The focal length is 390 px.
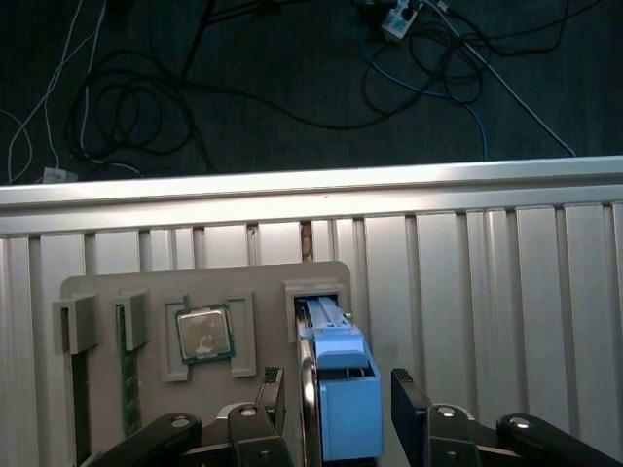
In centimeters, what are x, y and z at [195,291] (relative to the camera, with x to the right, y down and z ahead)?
(-8.2, 3.8, 27.3)

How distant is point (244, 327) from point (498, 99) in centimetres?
119.3

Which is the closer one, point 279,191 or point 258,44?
point 279,191

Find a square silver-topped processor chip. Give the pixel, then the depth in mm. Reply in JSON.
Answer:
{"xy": [204, 333], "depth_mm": 263}

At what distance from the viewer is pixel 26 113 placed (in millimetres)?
1097

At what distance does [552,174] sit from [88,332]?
360mm

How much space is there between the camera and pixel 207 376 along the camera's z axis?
0.273 m

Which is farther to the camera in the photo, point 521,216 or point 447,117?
point 447,117

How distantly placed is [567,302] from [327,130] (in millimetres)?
923

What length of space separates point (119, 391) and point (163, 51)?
3.627 ft

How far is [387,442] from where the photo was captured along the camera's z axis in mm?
288

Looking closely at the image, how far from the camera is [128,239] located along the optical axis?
0.924 feet

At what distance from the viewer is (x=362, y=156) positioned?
1138 mm

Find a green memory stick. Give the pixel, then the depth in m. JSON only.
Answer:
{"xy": [126, 375], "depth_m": 0.253}

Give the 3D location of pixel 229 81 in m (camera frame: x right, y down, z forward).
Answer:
(-0.239, -0.458, 1.118)

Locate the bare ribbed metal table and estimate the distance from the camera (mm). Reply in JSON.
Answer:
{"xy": [507, 321], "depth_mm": 295}

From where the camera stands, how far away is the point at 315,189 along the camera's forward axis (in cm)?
29.0

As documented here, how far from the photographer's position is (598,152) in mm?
1178

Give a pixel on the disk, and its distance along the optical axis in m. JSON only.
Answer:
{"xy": [343, 414], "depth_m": 0.128}

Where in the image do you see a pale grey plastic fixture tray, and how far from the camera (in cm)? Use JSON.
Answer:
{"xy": [147, 281], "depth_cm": 27.3}

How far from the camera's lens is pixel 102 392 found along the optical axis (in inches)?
10.61

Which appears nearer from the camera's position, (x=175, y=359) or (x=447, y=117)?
(x=175, y=359)
